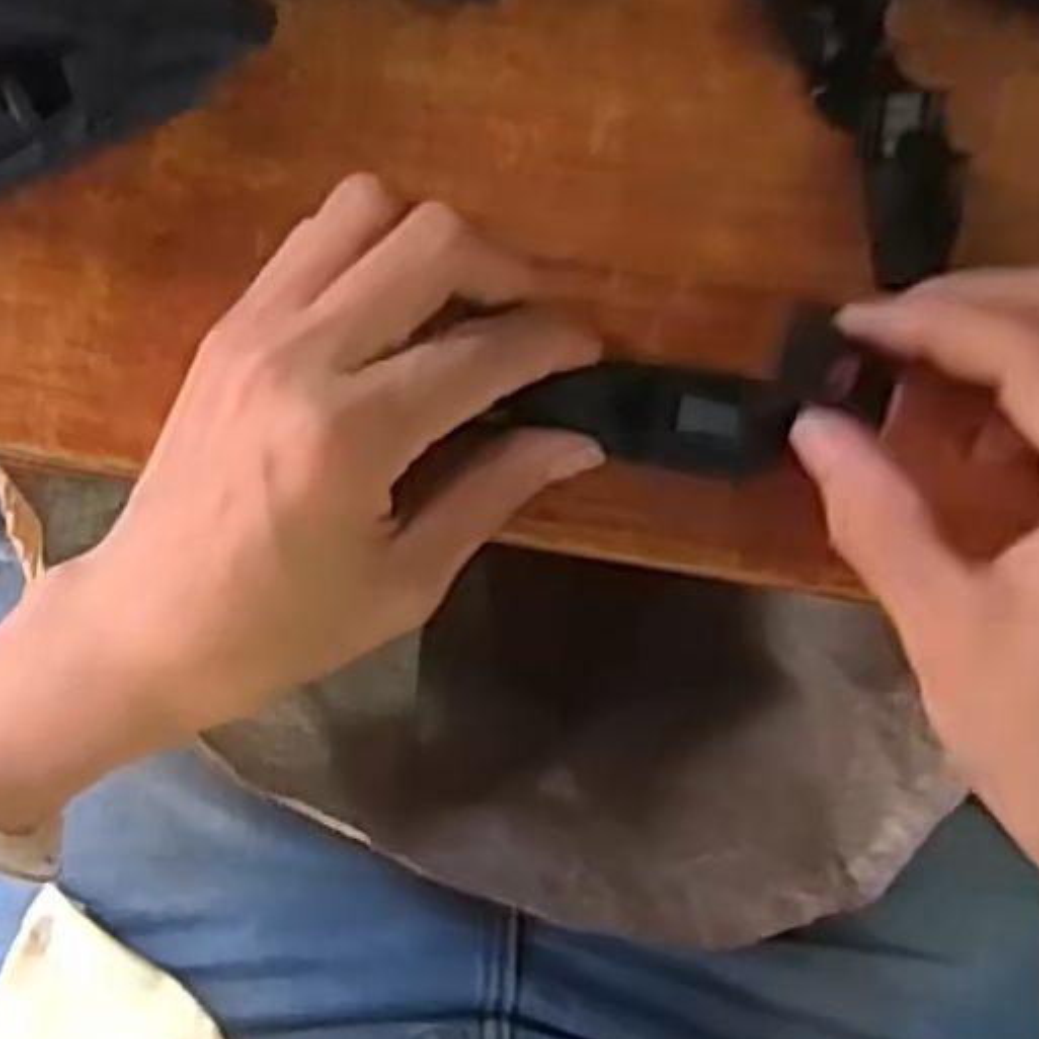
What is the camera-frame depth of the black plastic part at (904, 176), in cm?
30.1
